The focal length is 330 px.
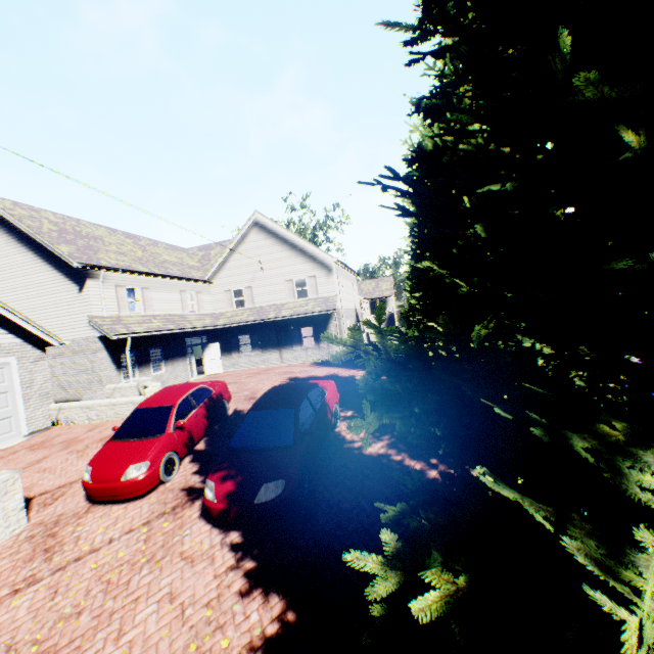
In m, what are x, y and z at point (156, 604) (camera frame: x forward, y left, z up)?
(5.01, 2.61, -4.25)

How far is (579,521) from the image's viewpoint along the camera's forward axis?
150cm

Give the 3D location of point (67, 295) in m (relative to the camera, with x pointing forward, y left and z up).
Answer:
(16.03, 12.70, 1.53)

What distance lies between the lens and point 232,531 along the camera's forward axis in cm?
622

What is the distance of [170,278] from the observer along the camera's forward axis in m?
20.8

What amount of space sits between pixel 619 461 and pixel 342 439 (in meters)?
7.82

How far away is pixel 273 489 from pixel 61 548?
180 inches

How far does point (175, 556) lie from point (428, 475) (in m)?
5.05

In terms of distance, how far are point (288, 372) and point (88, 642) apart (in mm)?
13585

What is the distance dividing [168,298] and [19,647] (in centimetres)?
1826

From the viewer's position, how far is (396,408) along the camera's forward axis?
94.3 inches

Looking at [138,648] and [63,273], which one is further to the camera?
[63,273]

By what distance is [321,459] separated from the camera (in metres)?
8.06

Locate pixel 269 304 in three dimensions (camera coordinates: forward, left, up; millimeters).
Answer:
(24281, 4287, 1707)

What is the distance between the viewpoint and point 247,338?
29.2 metres

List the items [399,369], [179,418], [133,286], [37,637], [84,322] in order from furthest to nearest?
[133,286] → [84,322] → [179,418] → [37,637] → [399,369]

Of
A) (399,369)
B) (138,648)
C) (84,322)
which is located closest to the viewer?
(399,369)

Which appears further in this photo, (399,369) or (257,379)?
(257,379)

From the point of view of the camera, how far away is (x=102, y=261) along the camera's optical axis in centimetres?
1677

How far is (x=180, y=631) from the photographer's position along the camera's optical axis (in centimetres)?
455

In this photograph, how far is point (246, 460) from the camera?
22.0 ft

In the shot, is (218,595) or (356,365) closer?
(218,595)

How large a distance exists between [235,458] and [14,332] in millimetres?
11791
